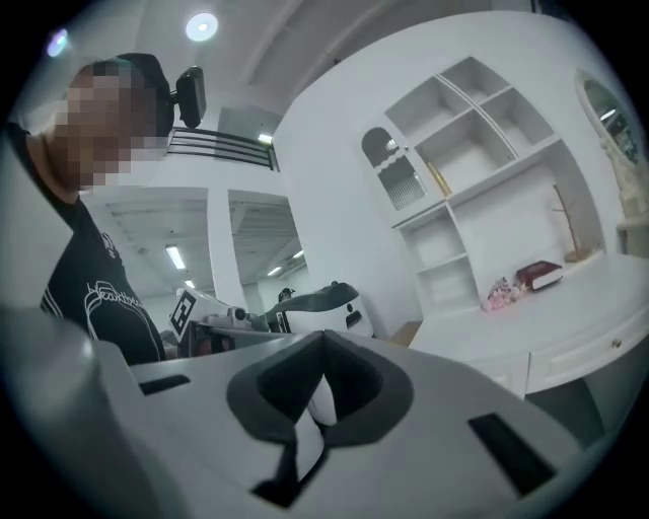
Q: Are the camera and pixel (361,132) separated by more than 200 centimetres?
A: No.
Q: Let me know whether pixel (364,164) is farther from the camera than 40 centimetres.
A: Yes.
Q: Not the pixel distance, the real one: how far is pixel (285,345) from pixel (294,163)?
A: 204.2 centimetres.
Q: how far between pixel (259,218) and pixel (267,183)
A: 74.4 centimetres.
Q: I'd like the distance from the camera to pixel (259,218).
A: 229.1 centimetres.
Q: Pixel (285,345) is it farther from camera than pixel (408,210)?
A: No.
